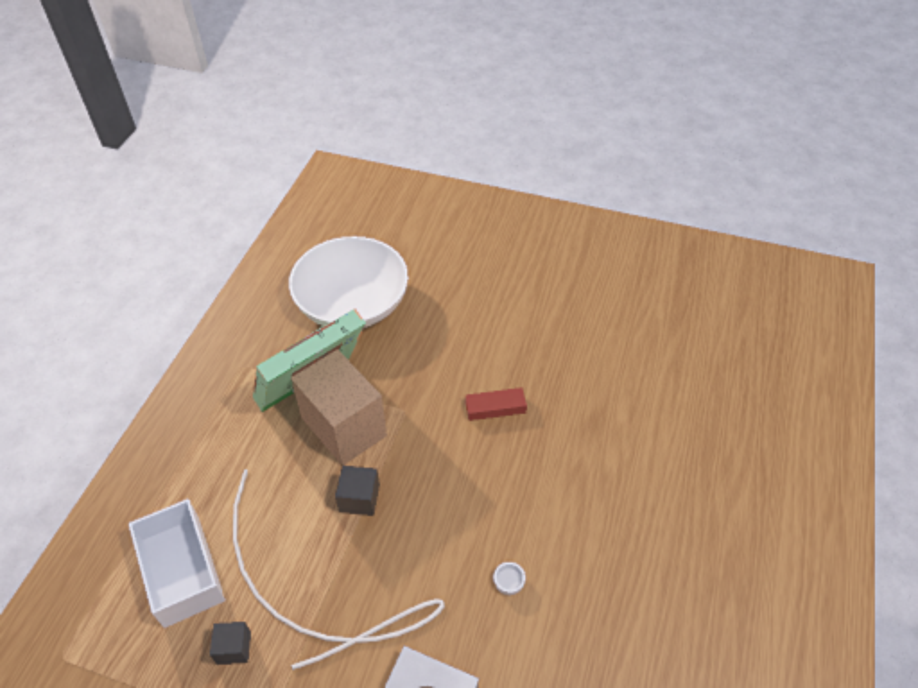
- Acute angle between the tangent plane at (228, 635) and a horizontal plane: 0°
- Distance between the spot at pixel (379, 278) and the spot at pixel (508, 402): 27cm
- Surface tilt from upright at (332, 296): 87°
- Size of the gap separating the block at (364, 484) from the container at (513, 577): 15cm
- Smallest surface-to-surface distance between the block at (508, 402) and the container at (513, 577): 19cm
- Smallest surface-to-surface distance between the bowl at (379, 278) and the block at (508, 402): 15cm
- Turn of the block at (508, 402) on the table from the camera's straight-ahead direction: 81°
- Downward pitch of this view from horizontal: 51°
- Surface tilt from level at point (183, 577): 0°
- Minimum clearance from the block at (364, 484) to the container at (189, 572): 14cm
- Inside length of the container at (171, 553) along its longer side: 10cm
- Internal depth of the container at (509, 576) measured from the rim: 1cm
